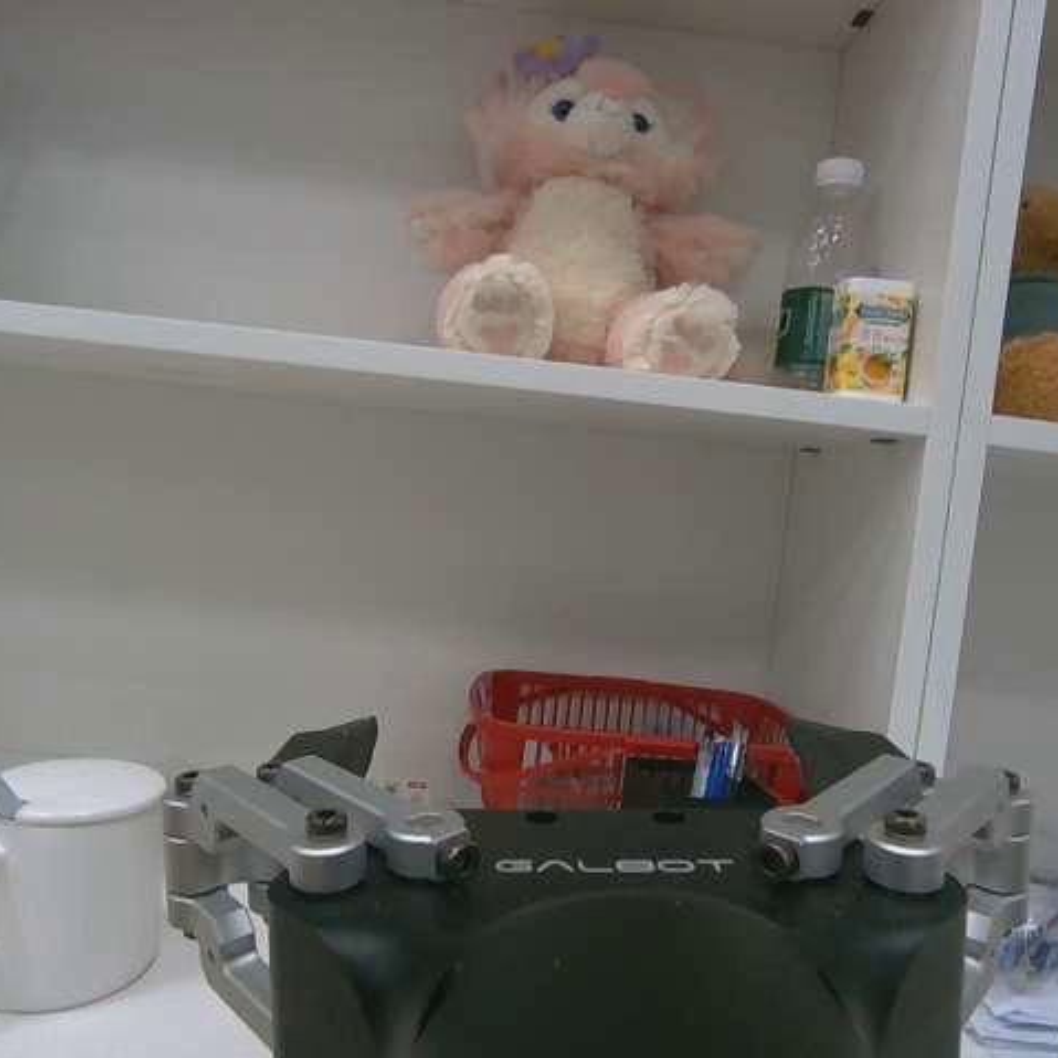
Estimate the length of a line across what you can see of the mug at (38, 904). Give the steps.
Real span ≈ 12.1 cm
Endpoints: (33, 1011), (46, 760)
Span in pixels = √((46 - 33)² + (1011 - 760)²) = 251 px
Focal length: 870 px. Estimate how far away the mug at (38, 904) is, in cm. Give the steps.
Distance from the camera = focal length × real span / span in pixels = 870 × 12.1 / 251 = 41.9 cm
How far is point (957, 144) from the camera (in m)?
0.513
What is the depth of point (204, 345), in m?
0.491
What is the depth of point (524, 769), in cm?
57.5
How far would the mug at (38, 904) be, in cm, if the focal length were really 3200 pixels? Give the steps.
Distance from the camera = focal length × real span / span in pixels = 3200 × 12.1 / 251 = 154.3 cm
